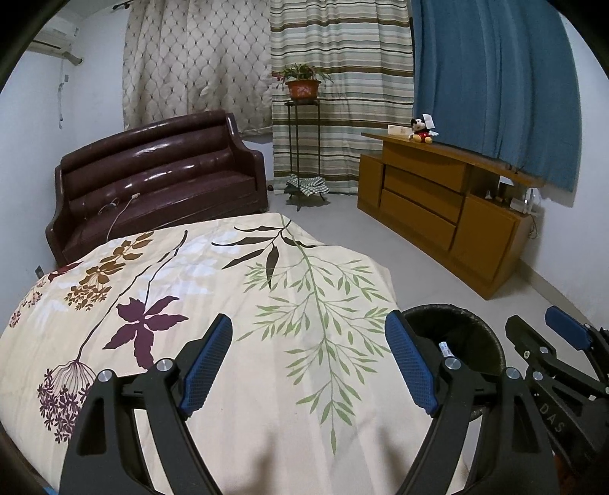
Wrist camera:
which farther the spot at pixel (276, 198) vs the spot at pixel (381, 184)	the spot at pixel (276, 198)
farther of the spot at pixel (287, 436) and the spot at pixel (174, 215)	the spot at pixel (174, 215)
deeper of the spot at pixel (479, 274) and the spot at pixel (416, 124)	the spot at pixel (416, 124)
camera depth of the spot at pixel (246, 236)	0.45 meters
